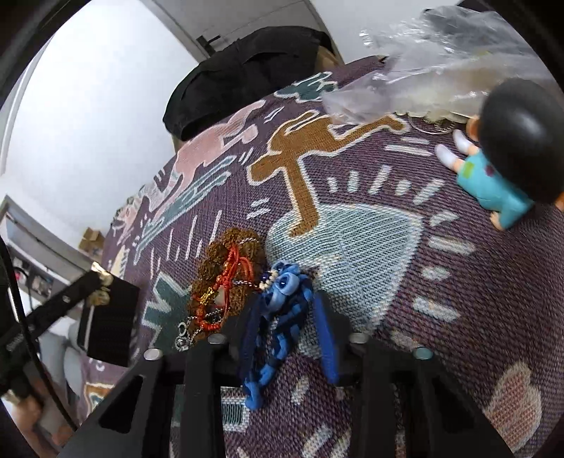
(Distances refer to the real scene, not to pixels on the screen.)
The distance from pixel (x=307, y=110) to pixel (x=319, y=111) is 2.4 cm.
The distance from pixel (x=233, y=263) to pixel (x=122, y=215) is 50.1 cm.
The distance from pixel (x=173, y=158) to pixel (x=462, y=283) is 48.5 cm.
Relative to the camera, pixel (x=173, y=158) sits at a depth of 38.4 cm.
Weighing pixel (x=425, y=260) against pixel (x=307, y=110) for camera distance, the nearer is pixel (x=425, y=260).
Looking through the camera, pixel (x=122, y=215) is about 44.7 cm away.
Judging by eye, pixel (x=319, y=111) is 24.6 cm from the camera.
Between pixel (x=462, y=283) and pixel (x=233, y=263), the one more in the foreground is pixel (x=462, y=283).
